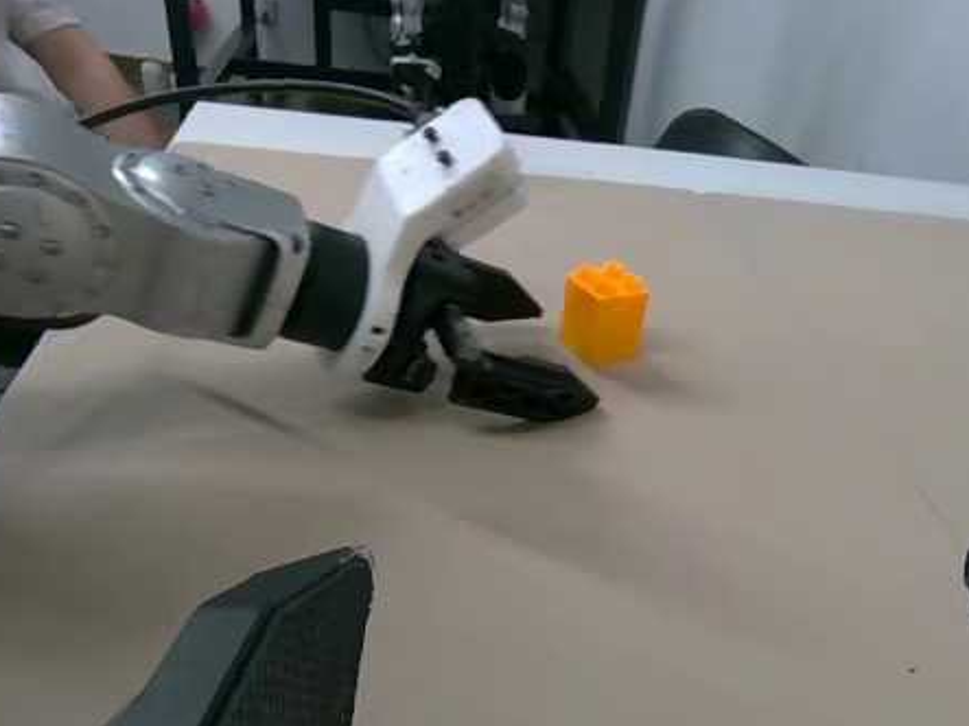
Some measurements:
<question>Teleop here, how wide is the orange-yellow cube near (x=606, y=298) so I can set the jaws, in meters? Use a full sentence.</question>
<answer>The real-world width of the orange-yellow cube near (x=606, y=298) is close to 0.039 metres.</answer>
